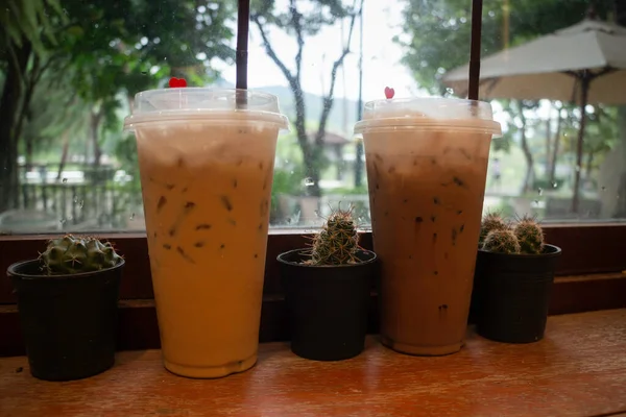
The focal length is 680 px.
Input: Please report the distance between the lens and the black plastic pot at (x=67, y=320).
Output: 41.1 cm
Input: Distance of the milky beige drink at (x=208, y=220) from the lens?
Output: 41.6 cm
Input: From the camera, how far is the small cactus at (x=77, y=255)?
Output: 41.9 cm
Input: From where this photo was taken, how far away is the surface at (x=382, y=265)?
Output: 48.0 cm
